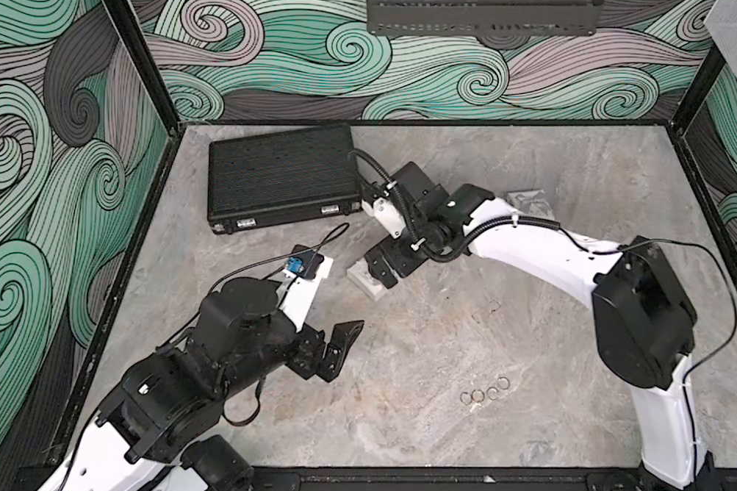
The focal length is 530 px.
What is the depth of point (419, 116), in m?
1.271
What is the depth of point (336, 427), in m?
0.818
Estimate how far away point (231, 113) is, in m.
1.268
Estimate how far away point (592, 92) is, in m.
1.225
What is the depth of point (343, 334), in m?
0.614
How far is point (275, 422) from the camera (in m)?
0.824
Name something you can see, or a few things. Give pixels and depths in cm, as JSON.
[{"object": "black ribbed briefcase", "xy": [255, 183], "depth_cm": 105.0}]
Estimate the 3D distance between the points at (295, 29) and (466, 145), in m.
0.446
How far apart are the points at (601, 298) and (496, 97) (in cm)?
78.4
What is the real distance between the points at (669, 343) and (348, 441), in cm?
50.6
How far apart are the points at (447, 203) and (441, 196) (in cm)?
5.2
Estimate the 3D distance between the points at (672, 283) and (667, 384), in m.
0.098
